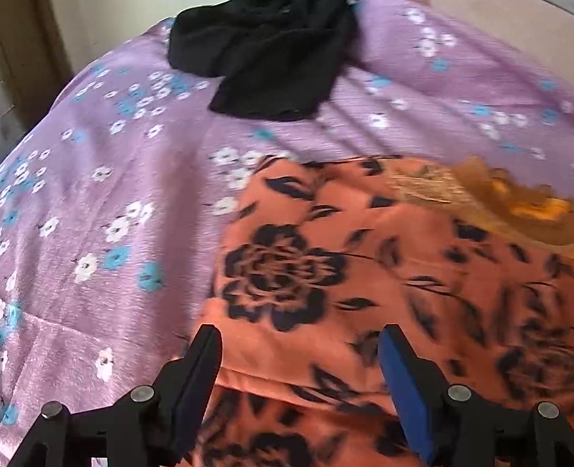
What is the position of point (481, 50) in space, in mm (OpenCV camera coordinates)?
(267, -259, 336)

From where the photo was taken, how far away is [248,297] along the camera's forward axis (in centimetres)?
17.2

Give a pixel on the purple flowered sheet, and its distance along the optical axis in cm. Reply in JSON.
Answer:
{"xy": [62, 227], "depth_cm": 24.7}

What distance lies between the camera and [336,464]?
119 mm

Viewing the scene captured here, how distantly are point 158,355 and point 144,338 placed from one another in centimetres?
1.3

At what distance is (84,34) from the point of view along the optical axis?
2.355 feet

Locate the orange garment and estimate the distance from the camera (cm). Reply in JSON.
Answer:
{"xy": [431, 333], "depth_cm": 15.6}

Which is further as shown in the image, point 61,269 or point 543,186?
point 543,186

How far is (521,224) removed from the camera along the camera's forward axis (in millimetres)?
221

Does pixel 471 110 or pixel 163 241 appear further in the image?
pixel 471 110

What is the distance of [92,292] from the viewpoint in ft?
0.663

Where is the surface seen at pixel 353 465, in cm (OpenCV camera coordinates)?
(3.0, 10.6, 11.8)

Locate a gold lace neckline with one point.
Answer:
[499, 206]

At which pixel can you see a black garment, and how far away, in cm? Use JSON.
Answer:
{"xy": [268, 43], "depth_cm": 33.6}

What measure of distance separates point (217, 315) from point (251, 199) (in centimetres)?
8.9

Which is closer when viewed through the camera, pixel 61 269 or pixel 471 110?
pixel 61 269

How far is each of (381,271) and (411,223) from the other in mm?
52

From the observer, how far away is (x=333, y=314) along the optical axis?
0.167m

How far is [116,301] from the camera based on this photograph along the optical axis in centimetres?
19.7

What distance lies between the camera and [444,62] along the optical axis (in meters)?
0.367

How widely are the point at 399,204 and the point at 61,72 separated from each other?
100.3 cm
